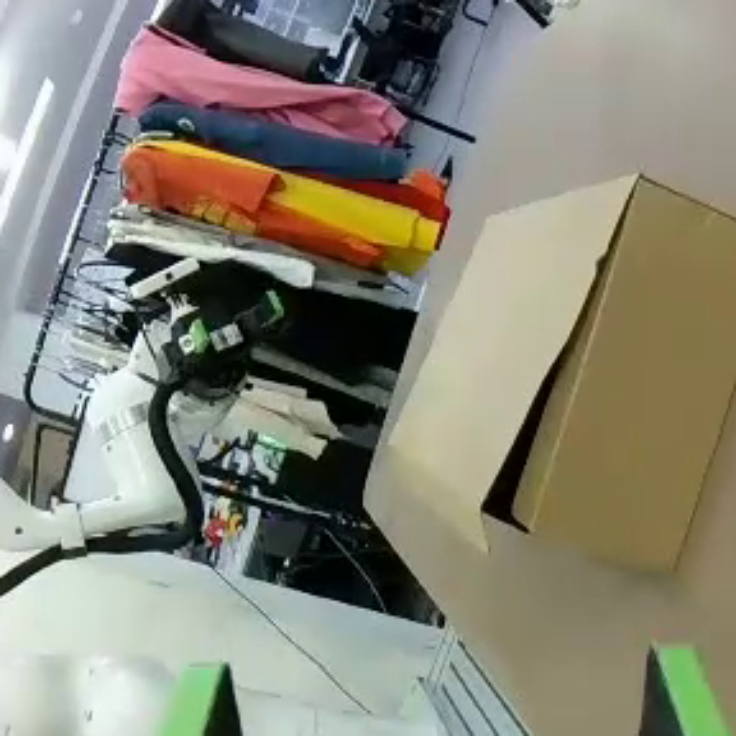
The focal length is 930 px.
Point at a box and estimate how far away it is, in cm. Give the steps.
Pixel: (563, 415)
Endpoints: (523, 526), (644, 179)
Apparent size = √((644 − 523)² + (526 − 179)²) = 367 px
Physical size ≈ 17.8 cm
Distance = focal length × physical size / apparent size = 930 × 17.8 / 367 = 45.1 cm
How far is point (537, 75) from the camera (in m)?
0.965
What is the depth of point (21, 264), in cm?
593.0
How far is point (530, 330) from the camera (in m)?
0.494
